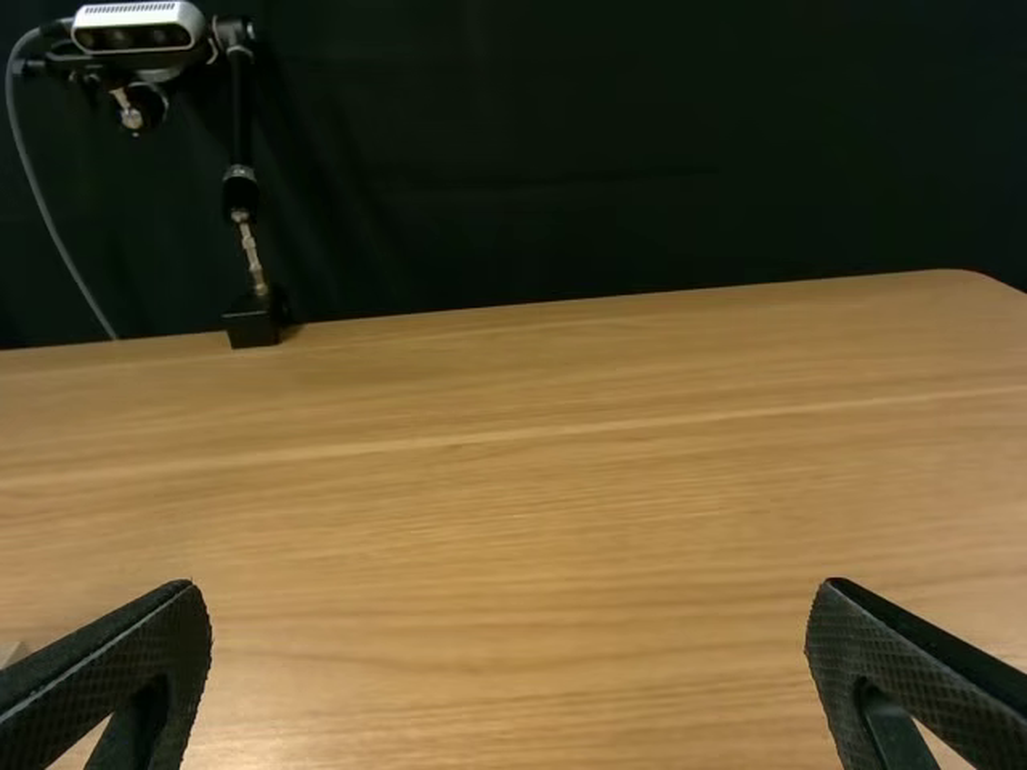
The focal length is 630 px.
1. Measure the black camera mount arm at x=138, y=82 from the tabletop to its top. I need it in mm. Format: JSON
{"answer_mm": 268}
